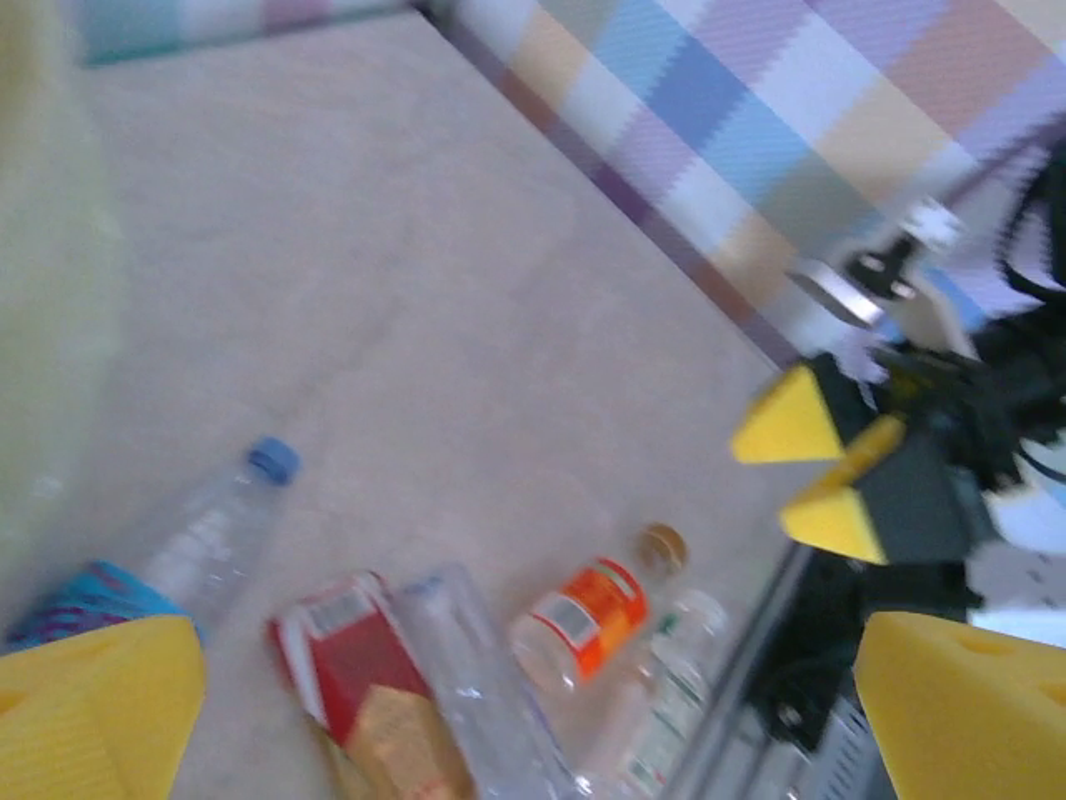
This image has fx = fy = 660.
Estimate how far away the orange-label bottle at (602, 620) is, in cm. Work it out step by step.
Physical size ≈ 5.2 cm
Opposite edges: (572, 582), (622, 646)
Apparent size = √((622 - 572)² + (646 - 582)²) = 81 px
Distance = focal length · physical size / apparent size = 660 · 5.2 / 81 = 42.4 cm
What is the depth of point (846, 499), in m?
0.254
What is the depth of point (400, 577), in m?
0.438
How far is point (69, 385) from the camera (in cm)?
17.6
